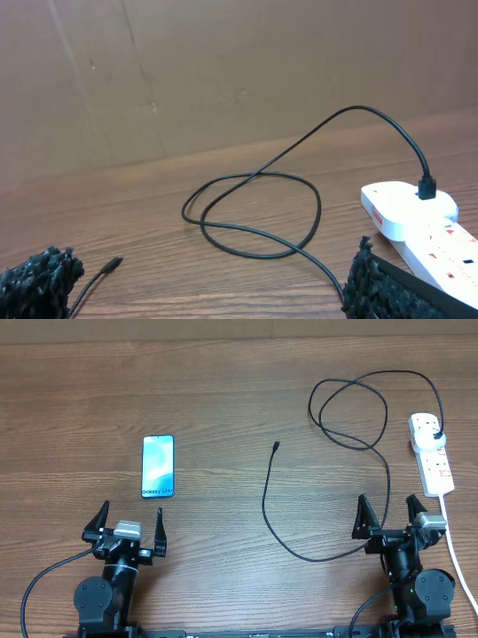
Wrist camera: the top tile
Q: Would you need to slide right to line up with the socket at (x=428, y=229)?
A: Yes.
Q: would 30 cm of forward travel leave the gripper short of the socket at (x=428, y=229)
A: No.
